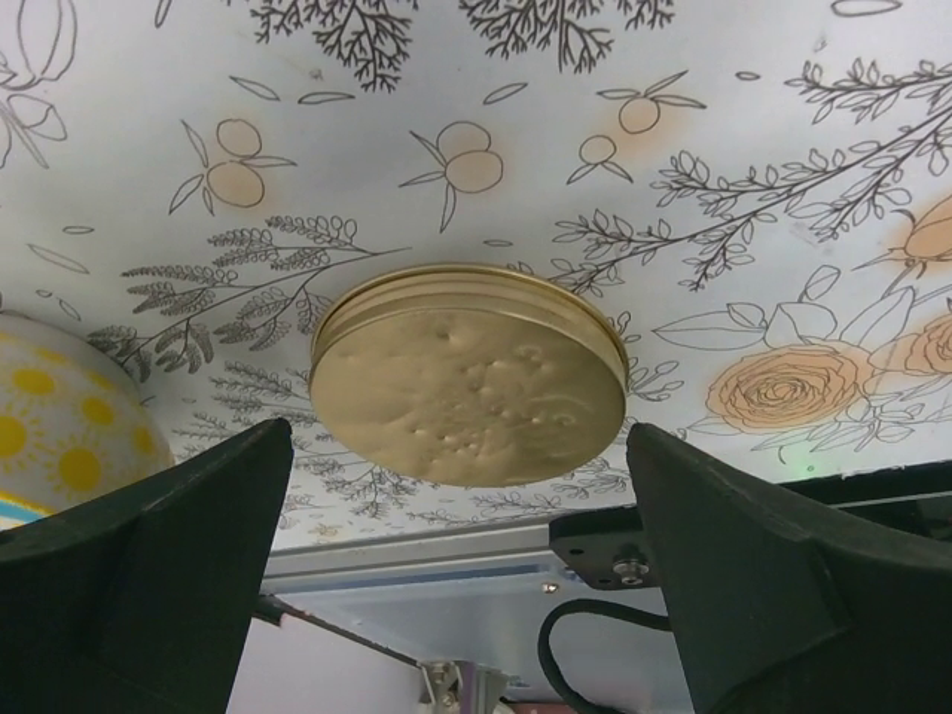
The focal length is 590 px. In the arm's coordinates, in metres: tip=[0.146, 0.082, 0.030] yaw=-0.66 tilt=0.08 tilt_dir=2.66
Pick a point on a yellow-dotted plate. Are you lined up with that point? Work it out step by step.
Yellow-dotted plate: pixel (46, 432)
Spot straight below the gripper: (461, 413)
Error right in the image ≈ -0.085 m
Error up in the image ≈ 0.024 m, after correcting for the viewing angle (in raw pixels, the point is below the landing spot)
Image right, in the arm's axes = (cos(yaw), sin(yaw)) = (cos(-0.66), sin(-0.66)) = (0.790, -0.613)
Image up, in the arm's axes = (-sin(yaw), cos(yaw)) = (0.613, 0.790)
Move = error right × image right + error up × image up = -0.085 × (0.790, -0.613) + 0.024 × (0.613, 0.790) = (-0.052, 0.071) m
Goal = tip + move = (0.146, 0.082) + (-0.052, 0.071) = (0.094, 0.153) m
Length of the move = √((-0.052)² + 0.071²) = 0.088 m
Lined up (within 0.02 m)? 0.088 ≥ 0.02, so no
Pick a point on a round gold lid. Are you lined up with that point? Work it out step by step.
Round gold lid: pixel (469, 380)
Spot straight below the gripper: (461, 413)
Error right in the image ≈ 0.003 m
Error up in the image ≈ 0.015 m
Image right, in the arm's axes = (cos(yaw), sin(yaw)) = (cos(-0.66), sin(-0.66)) = (0.790, -0.613)
Image up, in the arm's axes = (-sin(yaw), cos(yaw)) = (0.613, 0.790)
Move = error right × image right + error up × image up = 0.003 × (0.790, -0.613) + 0.015 × (0.613, 0.790) = (0.012, 0.010) m
Goal = tip + move = (0.146, 0.082) + (0.012, 0.010) = (0.158, 0.092) m
Length of the move = √(0.012² + 0.010²) = 0.016 m
Lined up (within 0.02 m)? 0.016 < 0.02, so yes
